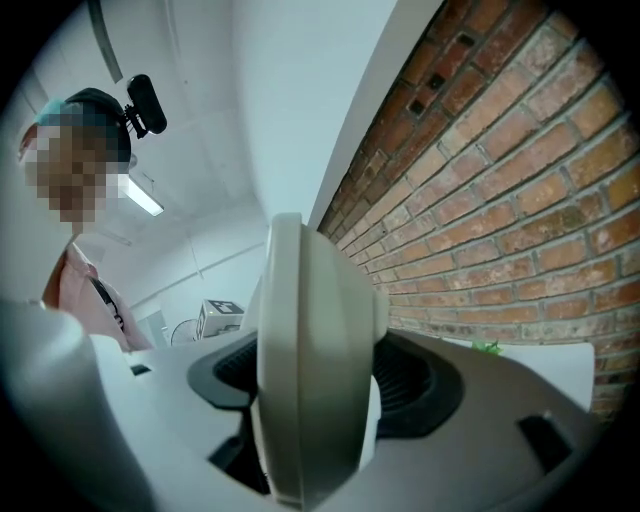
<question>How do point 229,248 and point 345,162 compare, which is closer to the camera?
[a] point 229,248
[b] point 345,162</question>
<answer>b</answer>
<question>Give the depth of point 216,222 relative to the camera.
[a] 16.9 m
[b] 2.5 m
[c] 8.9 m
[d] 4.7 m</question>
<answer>b</answer>
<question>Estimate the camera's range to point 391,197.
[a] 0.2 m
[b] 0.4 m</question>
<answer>b</answer>
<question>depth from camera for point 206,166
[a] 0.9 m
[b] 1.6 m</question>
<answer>b</answer>
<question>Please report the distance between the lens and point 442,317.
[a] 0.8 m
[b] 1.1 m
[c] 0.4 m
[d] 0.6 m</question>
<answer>c</answer>
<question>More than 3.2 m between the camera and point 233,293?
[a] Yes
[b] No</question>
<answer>b</answer>
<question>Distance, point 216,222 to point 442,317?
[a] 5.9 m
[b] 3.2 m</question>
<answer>b</answer>
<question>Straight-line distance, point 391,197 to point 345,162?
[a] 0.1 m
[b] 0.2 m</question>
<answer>b</answer>
